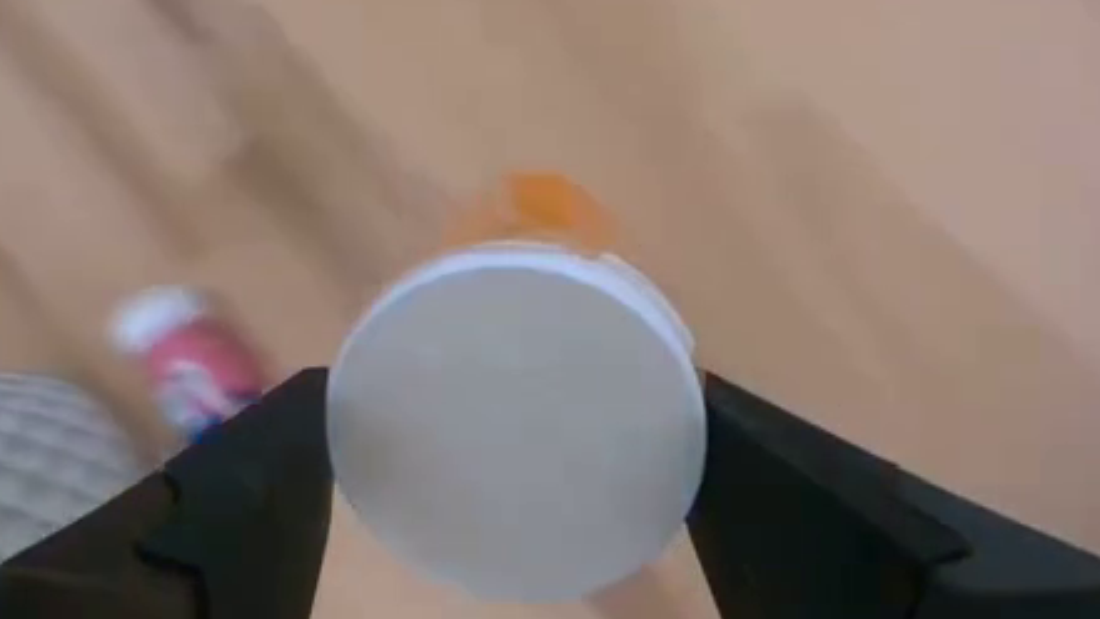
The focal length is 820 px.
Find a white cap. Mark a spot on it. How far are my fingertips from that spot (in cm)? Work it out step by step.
Where the fingertips would meet: at (514, 398), depth: about 10.9 cm
White cap: at (517, 420), depth: about 9.5 cm
Forward = object depth - fingertip depth = 9.5 - 10.9 = -1.4 cm
Right of the fingertips: about -0.1 cm
Down from the fingertips: about 0.0 cm
Distance = sqrt(forward^2 + right^2 + down^2) = sqrt((-1.4)^2 + (-0.1)^2 + 0.0^2) = 1.4 cm
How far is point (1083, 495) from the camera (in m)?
0.17
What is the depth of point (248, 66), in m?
0.38
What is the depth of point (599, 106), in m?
0.20
